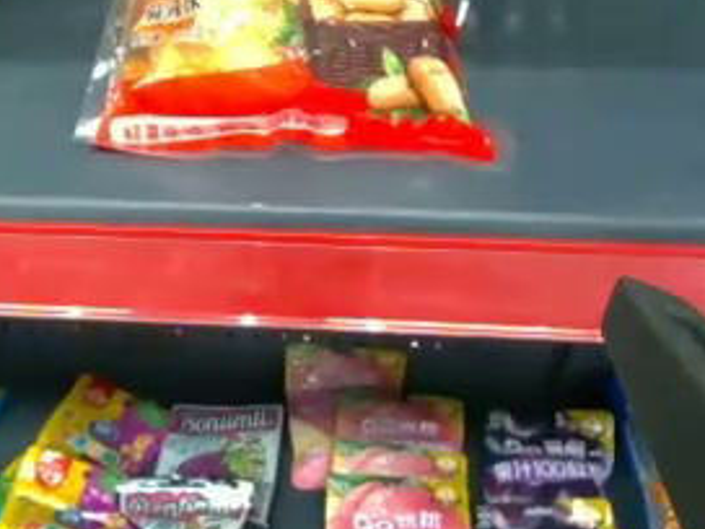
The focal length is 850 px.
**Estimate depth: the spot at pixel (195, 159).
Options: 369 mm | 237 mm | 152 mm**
369 mm

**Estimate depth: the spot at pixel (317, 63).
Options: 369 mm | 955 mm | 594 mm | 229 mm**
369 mm

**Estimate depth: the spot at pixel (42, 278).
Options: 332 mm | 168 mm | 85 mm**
332 mm

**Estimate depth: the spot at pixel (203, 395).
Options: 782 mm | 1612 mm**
782 mm

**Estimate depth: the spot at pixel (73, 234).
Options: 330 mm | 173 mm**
330 mm

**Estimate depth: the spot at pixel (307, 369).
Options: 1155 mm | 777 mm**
777 mm

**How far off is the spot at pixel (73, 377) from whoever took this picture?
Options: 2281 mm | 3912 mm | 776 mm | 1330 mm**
776 mm

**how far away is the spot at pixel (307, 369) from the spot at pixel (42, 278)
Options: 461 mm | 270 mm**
461 mm

